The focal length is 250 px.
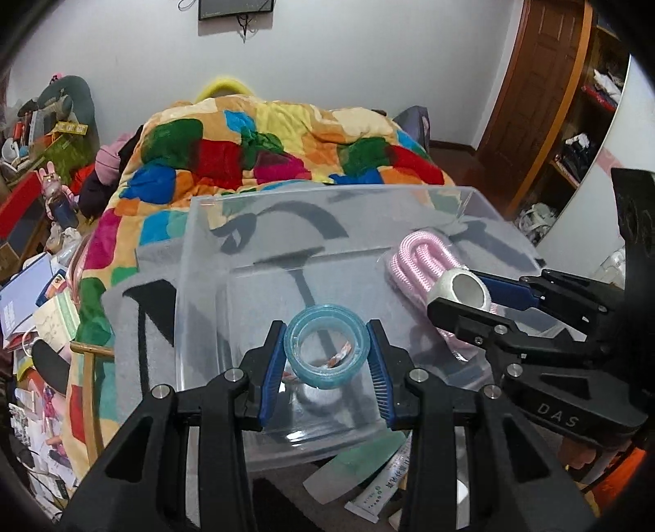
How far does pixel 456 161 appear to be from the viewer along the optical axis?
1867 mm

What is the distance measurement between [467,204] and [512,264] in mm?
78

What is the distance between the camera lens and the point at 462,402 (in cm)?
6.4

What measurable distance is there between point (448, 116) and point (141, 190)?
2.20 metres

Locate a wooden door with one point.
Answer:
(536, 82)

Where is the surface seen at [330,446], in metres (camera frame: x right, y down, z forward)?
(0.002, 0.113, 0.126)

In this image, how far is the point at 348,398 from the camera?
15.3 centimetres

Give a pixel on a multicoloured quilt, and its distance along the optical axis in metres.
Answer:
(266, 147), 0.604 metres

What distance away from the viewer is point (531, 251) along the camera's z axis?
28.0cm

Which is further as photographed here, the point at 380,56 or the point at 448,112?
the point at 448,112

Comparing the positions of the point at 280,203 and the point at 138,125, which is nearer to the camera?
the point at 280,203

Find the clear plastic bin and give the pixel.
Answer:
[196,262]

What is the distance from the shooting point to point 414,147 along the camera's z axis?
701 millimetres

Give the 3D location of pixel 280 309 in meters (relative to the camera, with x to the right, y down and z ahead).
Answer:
(-0.037, 0.034, 0.191)

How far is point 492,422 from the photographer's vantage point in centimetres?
5.0

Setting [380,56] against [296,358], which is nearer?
[296,358]

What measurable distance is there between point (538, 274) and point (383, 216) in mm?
147

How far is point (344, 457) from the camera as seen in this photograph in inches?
4.66

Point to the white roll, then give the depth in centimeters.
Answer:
(464,288), 14.8 centimeters

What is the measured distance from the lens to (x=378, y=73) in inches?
51.13

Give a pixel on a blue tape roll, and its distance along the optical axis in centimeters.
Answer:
[326, 346], 17.5 centimeters

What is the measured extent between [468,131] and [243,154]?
2228 millimetres
